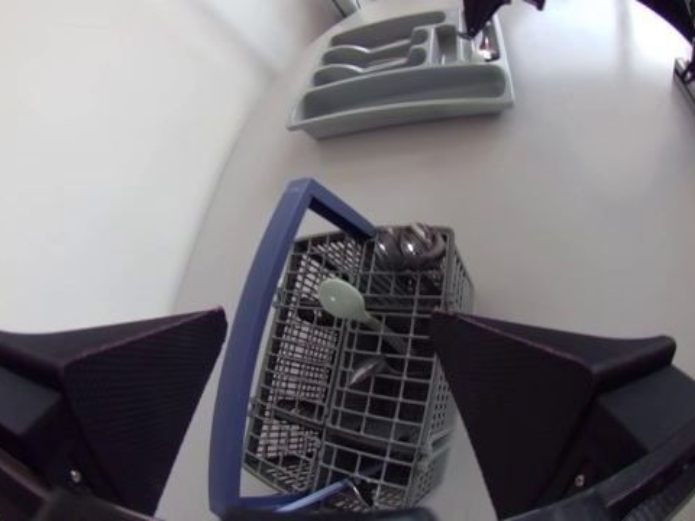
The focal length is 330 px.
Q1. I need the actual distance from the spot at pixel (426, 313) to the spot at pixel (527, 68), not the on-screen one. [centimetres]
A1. 42

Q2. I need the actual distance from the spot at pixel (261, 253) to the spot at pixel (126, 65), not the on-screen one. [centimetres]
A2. 61

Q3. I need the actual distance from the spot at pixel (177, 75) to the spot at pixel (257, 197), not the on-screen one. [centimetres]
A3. 35

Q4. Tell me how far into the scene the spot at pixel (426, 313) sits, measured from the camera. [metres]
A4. 0.22

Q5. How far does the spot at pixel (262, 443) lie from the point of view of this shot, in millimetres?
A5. 242

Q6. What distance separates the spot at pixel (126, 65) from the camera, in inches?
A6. 18

